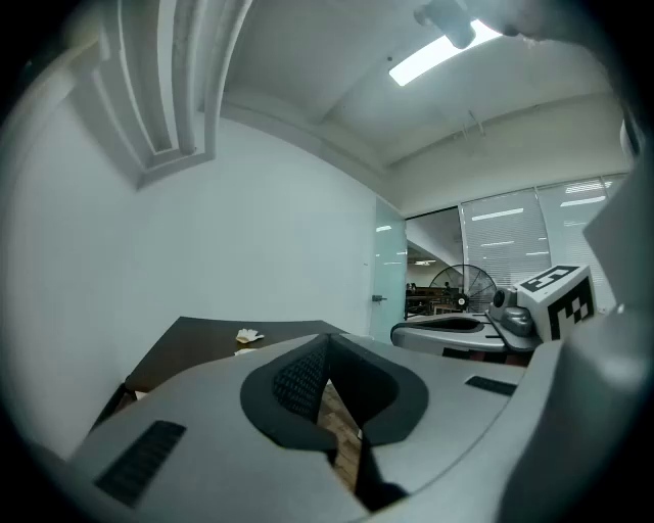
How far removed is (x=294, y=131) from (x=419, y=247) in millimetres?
3368

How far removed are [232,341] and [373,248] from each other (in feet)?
6.565

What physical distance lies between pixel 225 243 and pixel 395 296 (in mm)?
2433

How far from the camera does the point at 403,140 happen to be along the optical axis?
2412mm

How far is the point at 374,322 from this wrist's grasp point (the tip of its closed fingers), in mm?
2201

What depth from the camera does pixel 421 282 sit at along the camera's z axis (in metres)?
3.563

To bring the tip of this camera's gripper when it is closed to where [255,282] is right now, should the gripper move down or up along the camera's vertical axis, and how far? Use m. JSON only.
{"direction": "down", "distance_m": 0.131}

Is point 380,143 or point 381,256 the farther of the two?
point 380,143

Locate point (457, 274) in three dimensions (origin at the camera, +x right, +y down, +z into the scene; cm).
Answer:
(190.2, 20.1, 191.2)

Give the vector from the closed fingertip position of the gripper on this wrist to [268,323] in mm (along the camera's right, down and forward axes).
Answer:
(-521, 472, 1083)

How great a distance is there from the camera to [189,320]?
2.728 feet

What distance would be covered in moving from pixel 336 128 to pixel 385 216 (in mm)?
1793

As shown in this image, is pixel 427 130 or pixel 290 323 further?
pixel 427 130

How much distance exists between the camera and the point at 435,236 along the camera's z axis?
3326 mm

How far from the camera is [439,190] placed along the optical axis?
2.194 m

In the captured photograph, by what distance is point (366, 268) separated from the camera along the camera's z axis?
207.7 centimetres

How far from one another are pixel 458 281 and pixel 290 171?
2650mm

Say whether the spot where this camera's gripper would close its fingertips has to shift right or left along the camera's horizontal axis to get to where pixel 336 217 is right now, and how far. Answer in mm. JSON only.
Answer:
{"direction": "right", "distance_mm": 81}

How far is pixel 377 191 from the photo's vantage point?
263.8cm

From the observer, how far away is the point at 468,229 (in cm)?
182.6

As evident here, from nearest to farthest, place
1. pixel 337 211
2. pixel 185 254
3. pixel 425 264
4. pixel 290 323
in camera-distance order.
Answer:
pixel 185 254
pixel 290 323
pixel 337 211
pixel 425 264

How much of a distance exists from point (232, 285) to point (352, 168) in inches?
99.32

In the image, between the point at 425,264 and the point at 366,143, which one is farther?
the point at 425,264

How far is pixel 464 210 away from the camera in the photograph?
188.4cm

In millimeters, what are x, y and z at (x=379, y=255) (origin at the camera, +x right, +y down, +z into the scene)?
(748, -74, 2237)

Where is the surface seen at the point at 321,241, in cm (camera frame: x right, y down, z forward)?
(-8.8, -21.1, 167.2)

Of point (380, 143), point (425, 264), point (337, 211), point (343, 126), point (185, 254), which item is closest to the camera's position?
point (185, 254)
